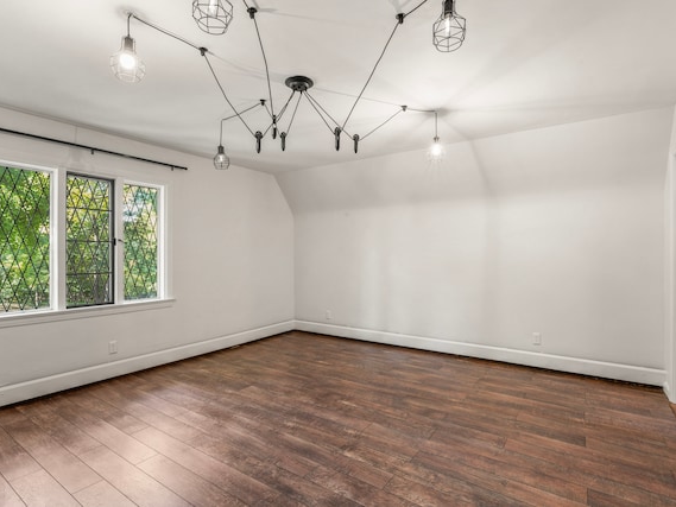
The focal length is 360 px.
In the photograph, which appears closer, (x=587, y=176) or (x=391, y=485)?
(x=391, y=485)

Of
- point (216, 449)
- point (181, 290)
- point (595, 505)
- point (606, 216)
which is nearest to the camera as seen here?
point (595, 505)

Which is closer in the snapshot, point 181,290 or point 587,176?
point 587,176

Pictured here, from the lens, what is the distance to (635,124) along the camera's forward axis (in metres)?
3.20

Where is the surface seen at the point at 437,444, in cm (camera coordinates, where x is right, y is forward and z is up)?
(68, 244, -130)

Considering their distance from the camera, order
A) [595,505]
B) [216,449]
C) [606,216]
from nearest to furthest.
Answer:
[595,505] → [216,449] → [606,216]

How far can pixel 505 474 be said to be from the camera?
2.11 meters

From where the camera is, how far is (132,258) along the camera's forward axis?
13.2ft

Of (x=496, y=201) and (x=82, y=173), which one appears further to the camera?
(x=496, y=201)

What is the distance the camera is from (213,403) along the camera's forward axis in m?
3.13

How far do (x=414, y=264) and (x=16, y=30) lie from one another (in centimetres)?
427

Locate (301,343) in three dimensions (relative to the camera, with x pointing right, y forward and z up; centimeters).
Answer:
(-53, 516, -130)

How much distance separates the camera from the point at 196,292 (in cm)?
455

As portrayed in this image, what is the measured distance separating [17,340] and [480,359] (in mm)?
4720

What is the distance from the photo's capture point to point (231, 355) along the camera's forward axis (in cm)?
456

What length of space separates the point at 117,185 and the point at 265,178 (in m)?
2.14

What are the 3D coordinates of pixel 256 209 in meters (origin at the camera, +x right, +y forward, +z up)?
(-1.23, 5.35, 0.66)

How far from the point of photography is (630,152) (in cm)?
337

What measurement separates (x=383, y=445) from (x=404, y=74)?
8.30ft

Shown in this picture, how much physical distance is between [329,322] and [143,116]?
374cm

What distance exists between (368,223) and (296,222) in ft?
4.52

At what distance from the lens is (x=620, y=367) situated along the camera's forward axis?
11.8 feet

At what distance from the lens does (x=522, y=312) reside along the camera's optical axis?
4117 mm
